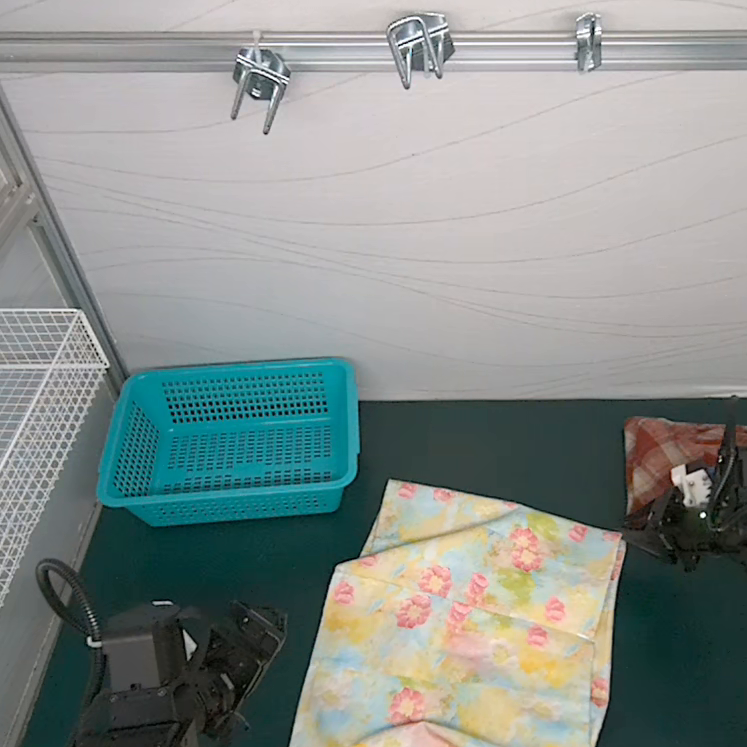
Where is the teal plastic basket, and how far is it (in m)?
(271, 440), 1.188 m
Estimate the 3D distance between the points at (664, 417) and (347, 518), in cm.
53.8
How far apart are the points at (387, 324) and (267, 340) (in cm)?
20.3
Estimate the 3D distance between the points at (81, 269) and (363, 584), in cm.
61.4
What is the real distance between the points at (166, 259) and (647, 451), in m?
0.763
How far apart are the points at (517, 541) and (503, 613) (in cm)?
10.6
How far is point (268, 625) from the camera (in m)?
0.721
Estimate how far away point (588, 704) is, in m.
0.883
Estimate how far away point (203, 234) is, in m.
1.021
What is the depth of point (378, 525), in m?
1.081
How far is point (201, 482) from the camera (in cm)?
112.6
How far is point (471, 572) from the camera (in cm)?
99.2
